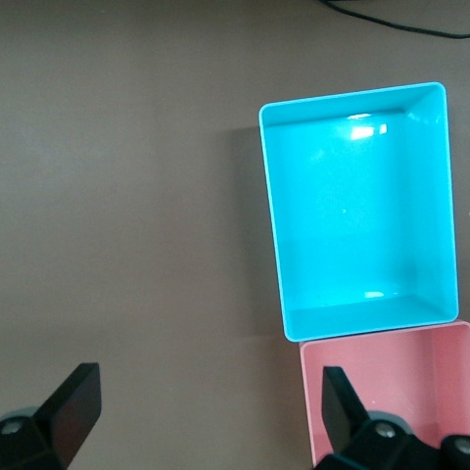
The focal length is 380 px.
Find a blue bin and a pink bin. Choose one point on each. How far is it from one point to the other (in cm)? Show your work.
Blue bin: pixel (357, 162), depth ≈ 58.1 cm
Pink bin: pixel (414, 374), depth ≈ 61.8 cm
Offset across the image ≈ 35.8 cm
Depth offset = 61.8 - 58.1 = 3.7 cm
Straight-line distance = √(offset across the image² + depth offset²) = √(35.8² + 3.7²) = 36.0 cm
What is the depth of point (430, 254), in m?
0.56
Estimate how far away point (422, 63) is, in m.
0.56
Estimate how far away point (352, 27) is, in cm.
55.7
